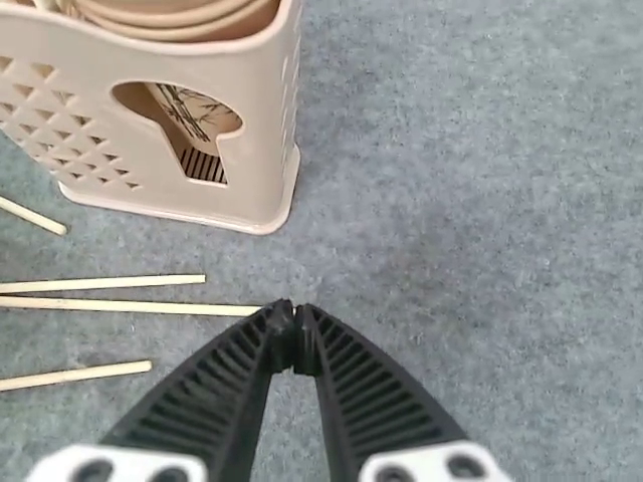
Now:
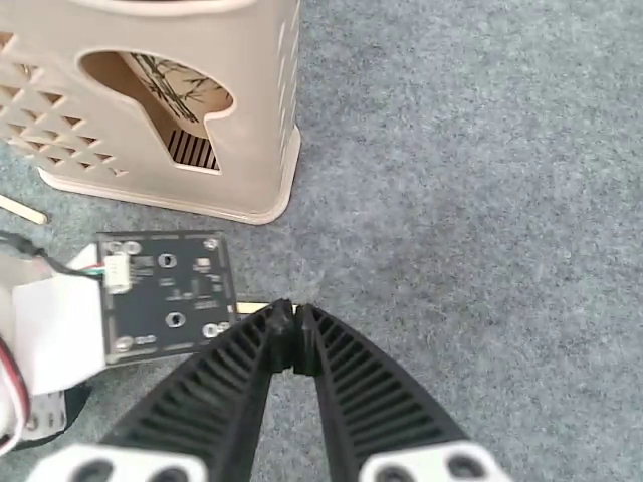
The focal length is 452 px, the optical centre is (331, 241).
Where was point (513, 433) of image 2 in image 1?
[498, 427]
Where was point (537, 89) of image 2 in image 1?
[516, 111]
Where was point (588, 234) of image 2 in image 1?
[565, 243]
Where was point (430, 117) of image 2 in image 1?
[419, 137]
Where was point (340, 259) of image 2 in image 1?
[336, 266]
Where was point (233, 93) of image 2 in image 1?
[242, 117]
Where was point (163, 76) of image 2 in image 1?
[182, 102]
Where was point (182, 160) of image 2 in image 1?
[192, 175]
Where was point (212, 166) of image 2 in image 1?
[220, 180]
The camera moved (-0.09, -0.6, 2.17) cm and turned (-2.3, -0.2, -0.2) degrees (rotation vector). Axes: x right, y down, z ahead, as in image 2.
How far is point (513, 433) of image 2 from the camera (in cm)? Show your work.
Match in image 1: (498, 427)
Lens distortion: small
Without the rotation = (498, 427) rotated by (2.3, 0.2, 0.2) degrees = (497, 407)
Disparity in y = 407 - 433 = -26 px
Pixels from centre = 407 - 241 = 166 px
Depth = (focal length * move down - pixels from centre * move ahead) / disparity = (452 * (-0.6) - 166 * 2.17) / (-26) = (-271.2 - 360.22) / (-26) = -631.42 / (-26) = 24.3 cm
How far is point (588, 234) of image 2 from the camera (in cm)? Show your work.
Match in image 1: (565, 243)
Lens distortion: small
Without the rotation = (565, 243) rotated by (2.3, 0.2, 0.2) degrees = (567, 226)
Disparity in x = 567 - 588 = -21 px
Pixels from centre = 567 - 331 = 236 px
Depth = (focal length * move right - pixels from centre * move ahead) / disparity = (452 * (-0.09) - 236 * 2.17) / (-21) = (-40.68 - 512.12) / (-21) = -552.8 / (-21) = 26.3 cm
